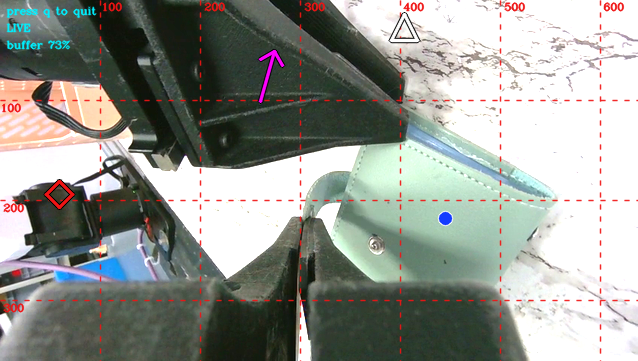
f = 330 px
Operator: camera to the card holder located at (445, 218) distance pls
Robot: Depth: 12.5 cm.
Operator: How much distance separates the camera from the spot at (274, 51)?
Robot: Somewhere near 10.4 cm.
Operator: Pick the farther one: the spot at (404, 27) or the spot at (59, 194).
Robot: It would be the spot at (59, 194).
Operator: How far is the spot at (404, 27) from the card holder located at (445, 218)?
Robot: 8.6 cm
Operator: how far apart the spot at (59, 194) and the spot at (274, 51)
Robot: Straight line: 42.3 cm.
